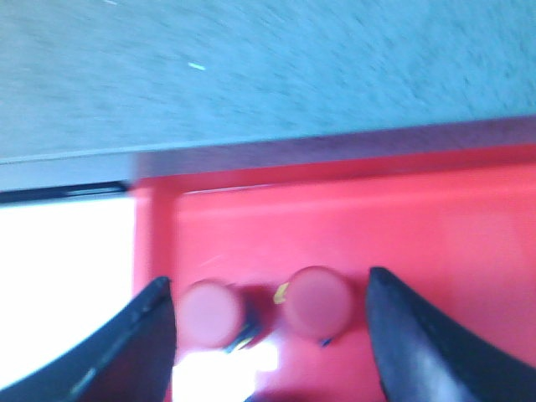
Which is closer to the hand's fingertips, the red button at x=319, y=295 or the red tray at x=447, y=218? Reply in plain English.
the red button
